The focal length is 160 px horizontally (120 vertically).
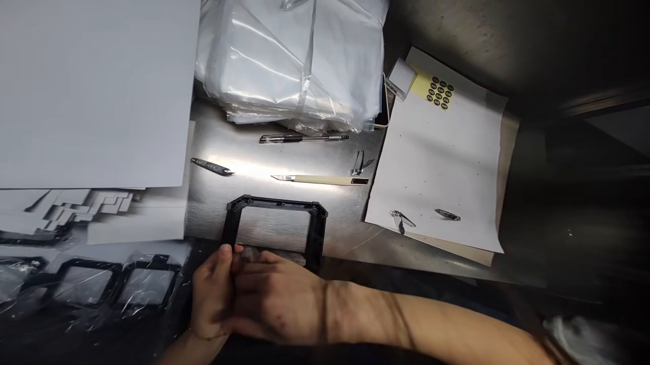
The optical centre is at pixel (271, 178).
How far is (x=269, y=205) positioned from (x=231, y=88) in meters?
0.192

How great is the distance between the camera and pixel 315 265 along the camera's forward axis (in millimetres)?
223

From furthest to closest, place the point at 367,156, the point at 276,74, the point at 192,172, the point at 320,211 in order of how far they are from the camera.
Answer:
the point at 367,156
the point at 320,211
the point at 192,172
the point at 276,74

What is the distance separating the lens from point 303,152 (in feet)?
0.832

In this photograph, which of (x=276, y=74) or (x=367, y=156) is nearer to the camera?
(x=276, y=74)

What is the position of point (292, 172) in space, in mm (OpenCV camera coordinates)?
(32, -13, 242)

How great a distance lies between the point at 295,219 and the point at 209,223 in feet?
0.387

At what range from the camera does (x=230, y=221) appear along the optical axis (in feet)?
0.669

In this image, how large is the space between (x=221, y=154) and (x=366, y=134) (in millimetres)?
254

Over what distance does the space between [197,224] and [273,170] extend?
0.138 meters

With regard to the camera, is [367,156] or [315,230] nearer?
[315,230]

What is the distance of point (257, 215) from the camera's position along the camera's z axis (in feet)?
0.735

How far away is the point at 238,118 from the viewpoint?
207 millimetres

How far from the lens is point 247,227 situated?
220 millimetres

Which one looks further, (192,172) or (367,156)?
(367,156)

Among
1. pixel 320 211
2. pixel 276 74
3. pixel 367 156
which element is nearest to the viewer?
pixel 276 74

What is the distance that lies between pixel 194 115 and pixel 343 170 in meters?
0.260

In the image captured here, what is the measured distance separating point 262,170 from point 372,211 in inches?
7.89

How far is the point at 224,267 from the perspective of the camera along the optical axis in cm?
18.2

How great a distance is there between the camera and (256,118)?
8.12 inches

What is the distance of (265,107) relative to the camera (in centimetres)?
19.2

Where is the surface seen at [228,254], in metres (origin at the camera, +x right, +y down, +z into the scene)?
(-0.051, 0.118, 0.188)

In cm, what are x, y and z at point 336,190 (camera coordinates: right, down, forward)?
(10.4, 2.5, 25.6)
